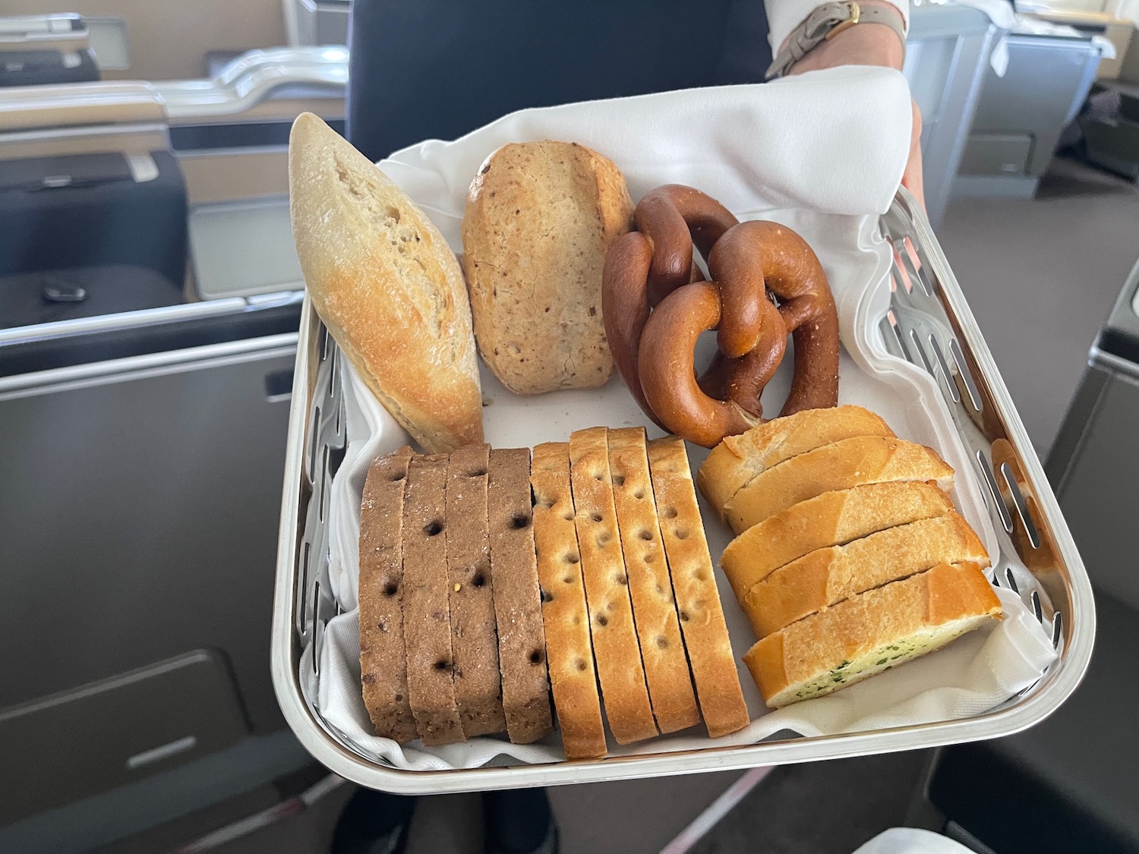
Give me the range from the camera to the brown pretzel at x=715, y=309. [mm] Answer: Roughly 354 millimetres
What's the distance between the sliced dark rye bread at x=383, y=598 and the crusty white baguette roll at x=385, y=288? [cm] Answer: Roughly 10.7 centimetres
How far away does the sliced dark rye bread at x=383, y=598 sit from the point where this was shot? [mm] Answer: Roughly 307 millimetres
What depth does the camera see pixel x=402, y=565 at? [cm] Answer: Roughly 31.2 centimetres
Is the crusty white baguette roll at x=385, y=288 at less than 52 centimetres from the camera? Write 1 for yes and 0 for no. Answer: 1
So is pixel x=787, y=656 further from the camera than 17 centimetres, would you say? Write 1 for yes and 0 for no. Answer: 1
